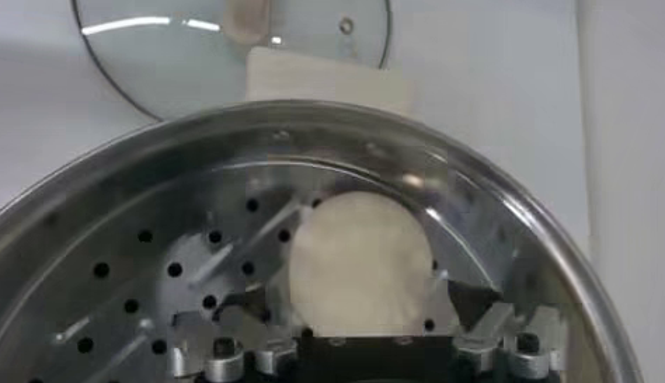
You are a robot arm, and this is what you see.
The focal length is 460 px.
The surface at (42,206): more than 9 centimeters from the lens or not? Reply YES or NO.
YES
Give the depth of the perforated tray near (111,327) relative to the camera. Use cm.
21.6 centimeters
closest to cam between the surface at (133,32) and the baozi near (359,268)?
the baozi near (359,268)
For the log: distance between the surface at (42,206) and the perforated tray near (111,327)? Use cm.
8.1 centimeters
How long would a straight line from the surface at (133,32) to the baozi near (359,268) be? Use cm.
31.1 centimeters
Any idea how far the surface at (340,305) is from the surface at (629,344)? Use cm.
13.5 centimeters
what depth is the surface at (257,9) at
Use cm.
38.4 centimeters
